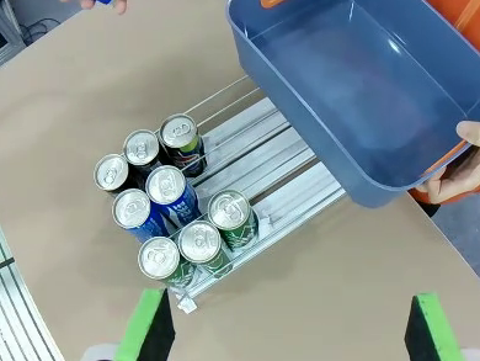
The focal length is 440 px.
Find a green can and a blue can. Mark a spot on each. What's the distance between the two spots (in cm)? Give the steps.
Green can: pixel (161, 260), depth ≈ 51.0 cm
Blue can: pixel (169, 191), depth ≈ 54.1 cm
Offset in the image plane ≈ 8.2 cm
Depth offset = 54.1 - 51.0 = 3.1 cm
Straight-line distance = √(offset in the image plane² + depth offset²) = √(8.2² + 3.1²) = 8.8 cm
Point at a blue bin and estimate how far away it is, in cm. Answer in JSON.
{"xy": [374, 78], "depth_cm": 52.0}
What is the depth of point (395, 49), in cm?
53.2
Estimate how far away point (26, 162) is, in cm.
71.8
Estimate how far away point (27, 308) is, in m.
0.751
